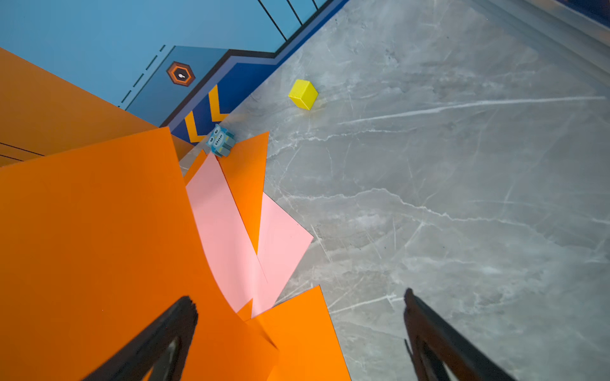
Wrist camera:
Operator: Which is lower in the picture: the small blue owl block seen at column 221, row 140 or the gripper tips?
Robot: The gripper tips are lower in the picture.
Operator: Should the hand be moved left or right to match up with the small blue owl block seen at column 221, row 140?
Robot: Left for the small blue owl block seen at column 221, row 140.
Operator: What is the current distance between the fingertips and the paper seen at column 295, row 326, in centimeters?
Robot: About 19.7 cm from the paper seen at column 295, row 326.
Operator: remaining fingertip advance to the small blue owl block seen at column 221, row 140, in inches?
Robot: It's 14.3 in.
